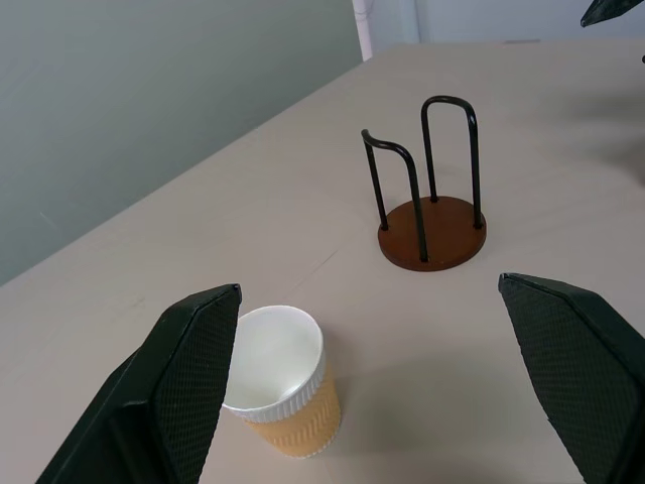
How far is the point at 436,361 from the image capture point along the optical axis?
290 millimetres

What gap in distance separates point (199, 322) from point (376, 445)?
225 mm

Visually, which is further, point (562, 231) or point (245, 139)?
point (245, 139)

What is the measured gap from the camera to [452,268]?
0.351m

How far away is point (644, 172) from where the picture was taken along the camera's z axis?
1.211 ft

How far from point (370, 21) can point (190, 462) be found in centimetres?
106.0

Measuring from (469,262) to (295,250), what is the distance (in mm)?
174

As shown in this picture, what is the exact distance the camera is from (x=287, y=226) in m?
0.457

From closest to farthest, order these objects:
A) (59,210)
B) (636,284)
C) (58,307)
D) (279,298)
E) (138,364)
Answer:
1. (138,364)
2. (636,284)
3. (279,298)
4. (58,307)
5. (59,210)

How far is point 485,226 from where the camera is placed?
14.28 inches

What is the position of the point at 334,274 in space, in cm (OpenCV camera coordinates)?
(1.1, 3.0, 38.4)

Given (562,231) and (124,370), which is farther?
(562,231)

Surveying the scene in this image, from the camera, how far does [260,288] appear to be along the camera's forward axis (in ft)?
1.298

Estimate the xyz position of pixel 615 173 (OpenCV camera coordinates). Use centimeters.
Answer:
(28.1, -6.7, 37.8)

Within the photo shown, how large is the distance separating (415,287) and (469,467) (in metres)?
0.148

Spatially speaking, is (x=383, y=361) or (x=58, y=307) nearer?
(x=383, y=361)

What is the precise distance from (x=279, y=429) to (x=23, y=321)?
16.26 inches

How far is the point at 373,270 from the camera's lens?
374mm

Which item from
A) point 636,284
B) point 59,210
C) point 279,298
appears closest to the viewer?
point 636,284

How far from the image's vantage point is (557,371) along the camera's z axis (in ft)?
0.262

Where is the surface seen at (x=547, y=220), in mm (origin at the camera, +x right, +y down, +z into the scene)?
(205, -21, 359)

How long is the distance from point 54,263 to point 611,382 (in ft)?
2.143

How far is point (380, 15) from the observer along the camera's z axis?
0.932 m
